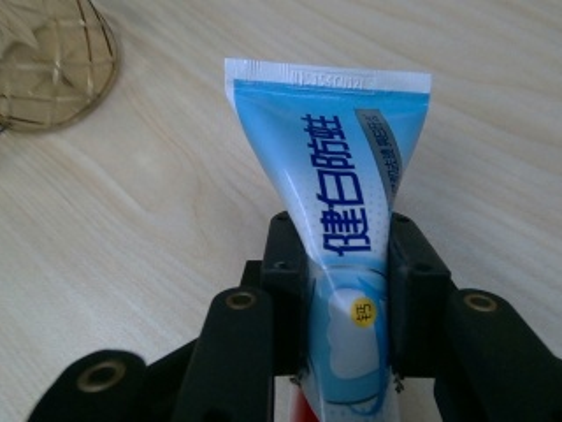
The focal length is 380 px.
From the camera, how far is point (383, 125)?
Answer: ~9.3 cm
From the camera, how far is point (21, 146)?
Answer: ~18.4 cm
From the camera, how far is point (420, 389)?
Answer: ~11.4 cm
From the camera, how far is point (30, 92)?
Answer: ~16.4 cm
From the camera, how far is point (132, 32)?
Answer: ~19.7 cm
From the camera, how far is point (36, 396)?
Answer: ~14.5 cm
